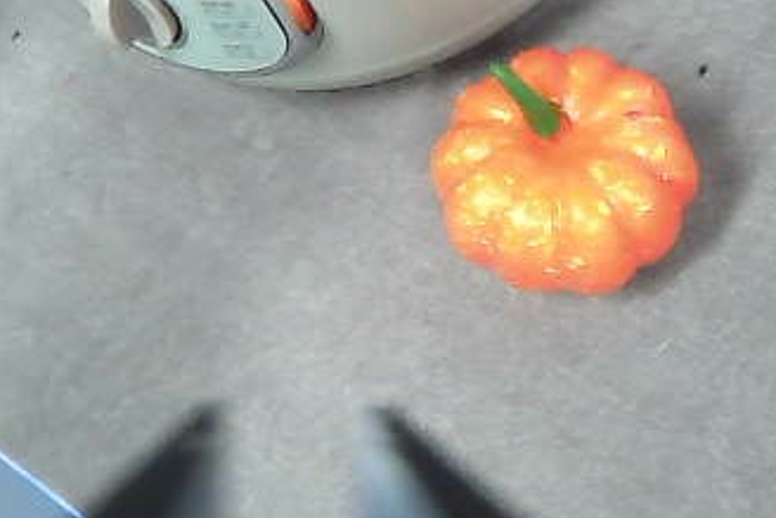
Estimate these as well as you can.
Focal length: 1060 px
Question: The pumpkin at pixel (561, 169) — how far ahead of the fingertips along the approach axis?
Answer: 19.7cm

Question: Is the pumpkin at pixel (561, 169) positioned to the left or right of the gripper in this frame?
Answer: right

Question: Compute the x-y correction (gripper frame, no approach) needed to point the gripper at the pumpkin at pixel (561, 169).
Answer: right 8.3cm / down 3.1cm

